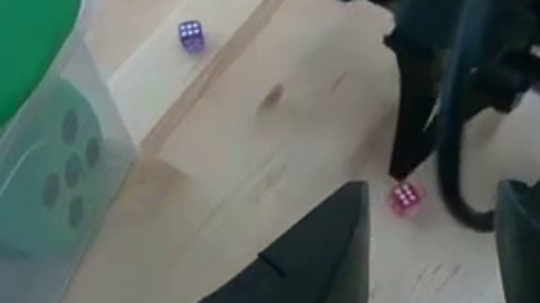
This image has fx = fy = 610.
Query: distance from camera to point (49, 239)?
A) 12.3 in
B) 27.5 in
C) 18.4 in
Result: A) 12.3 in
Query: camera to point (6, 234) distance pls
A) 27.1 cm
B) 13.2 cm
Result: A) 27.1 cm
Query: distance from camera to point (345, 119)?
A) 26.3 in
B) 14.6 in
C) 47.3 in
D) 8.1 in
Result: B) 14.6 in
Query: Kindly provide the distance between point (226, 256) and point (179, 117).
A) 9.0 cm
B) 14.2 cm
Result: A) 9.0 cm
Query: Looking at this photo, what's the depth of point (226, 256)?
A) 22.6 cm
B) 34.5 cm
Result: B) 34.5 cm
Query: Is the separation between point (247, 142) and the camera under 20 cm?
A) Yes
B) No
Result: B) No
